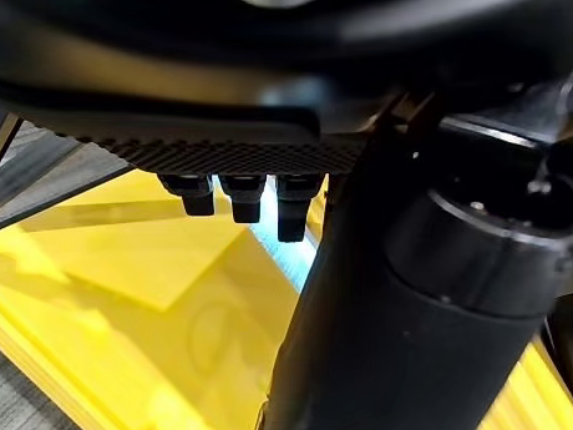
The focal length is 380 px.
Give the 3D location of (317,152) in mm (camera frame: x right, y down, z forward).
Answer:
(5, -10, 64)

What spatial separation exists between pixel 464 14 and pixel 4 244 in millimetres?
479

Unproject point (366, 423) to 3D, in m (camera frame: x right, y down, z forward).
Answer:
(0.013, 0.033, 0.058)

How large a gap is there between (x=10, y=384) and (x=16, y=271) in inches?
7.64

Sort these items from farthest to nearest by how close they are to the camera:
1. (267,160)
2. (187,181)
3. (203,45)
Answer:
1. (187,181)
2. (267,160)
3. (203,45)

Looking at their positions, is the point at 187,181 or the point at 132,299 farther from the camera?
the point at 132,299

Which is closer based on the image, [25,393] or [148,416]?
[148,416]

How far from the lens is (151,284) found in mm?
502

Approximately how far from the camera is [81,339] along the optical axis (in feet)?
1.322

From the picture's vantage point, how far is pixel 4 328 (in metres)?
0.356

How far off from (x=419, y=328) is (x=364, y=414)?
0.060 feet

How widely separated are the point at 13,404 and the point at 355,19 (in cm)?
61.0

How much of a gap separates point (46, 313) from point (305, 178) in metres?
0.380

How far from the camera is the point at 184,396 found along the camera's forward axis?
1.499ft

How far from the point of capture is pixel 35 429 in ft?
1.509

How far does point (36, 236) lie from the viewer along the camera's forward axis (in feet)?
1.394

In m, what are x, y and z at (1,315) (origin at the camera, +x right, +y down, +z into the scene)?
(-0.283, 0.100, 0.360)

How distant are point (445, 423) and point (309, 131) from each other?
48 millimetres

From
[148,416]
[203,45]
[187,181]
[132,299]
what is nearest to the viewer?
[203,45]

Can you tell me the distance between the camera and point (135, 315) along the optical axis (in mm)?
464

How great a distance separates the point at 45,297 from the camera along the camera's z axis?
0.399 meters

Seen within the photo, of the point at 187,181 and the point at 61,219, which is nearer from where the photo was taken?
the point at 187,181

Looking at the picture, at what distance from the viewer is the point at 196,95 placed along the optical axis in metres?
0.050
